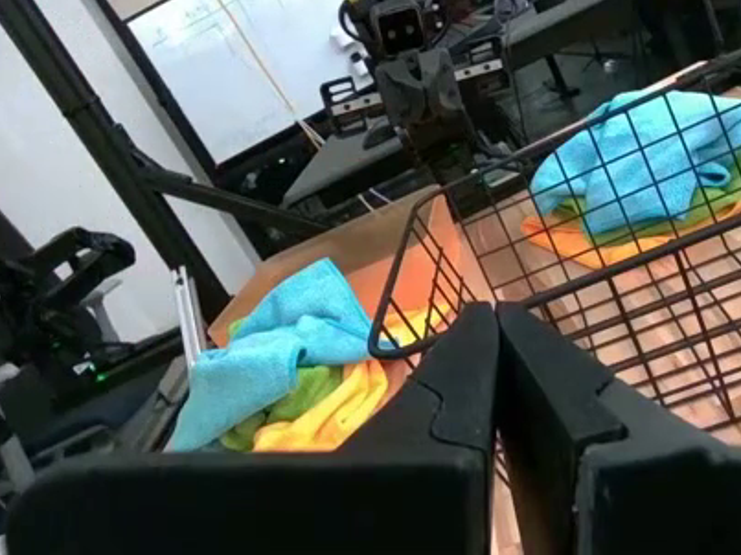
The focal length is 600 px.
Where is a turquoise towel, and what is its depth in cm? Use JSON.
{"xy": [307, 326], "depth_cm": 50.1}
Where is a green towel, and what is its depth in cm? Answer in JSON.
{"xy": [319, 379], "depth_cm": 46.3}
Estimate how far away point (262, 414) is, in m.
0.444
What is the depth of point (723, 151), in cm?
49.0
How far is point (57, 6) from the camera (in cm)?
337.0
